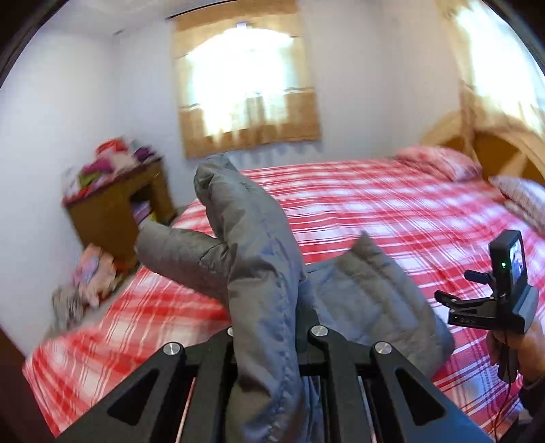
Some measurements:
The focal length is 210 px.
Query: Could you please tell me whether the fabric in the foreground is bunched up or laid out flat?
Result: The fabric in the foreground is bunched up.
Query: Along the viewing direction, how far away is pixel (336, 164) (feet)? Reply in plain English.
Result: The camera is 4.4 ft from pixel (336, 164).
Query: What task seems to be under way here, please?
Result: Handling grey cloth on a bed
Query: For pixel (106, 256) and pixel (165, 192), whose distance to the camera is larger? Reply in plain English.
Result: It would be pixel (165, 192).
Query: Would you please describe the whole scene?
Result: This is a bright bedroom with a large bed under a red-and-white checked cover, and grey fabric is bunched up in the foreground. A window with light curtains is on the far wall, and a wooden piece of furniture with items on top stands to the left. At the right edge, a hand is near a black device.
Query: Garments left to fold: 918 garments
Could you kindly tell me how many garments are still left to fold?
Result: There are 918 garments left to fold.
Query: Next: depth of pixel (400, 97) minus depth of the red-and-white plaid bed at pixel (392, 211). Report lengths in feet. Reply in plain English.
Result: It's 3.7 ft deeper.
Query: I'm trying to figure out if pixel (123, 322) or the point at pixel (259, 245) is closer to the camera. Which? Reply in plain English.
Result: The point at pixel (259, 245), by the look of it.
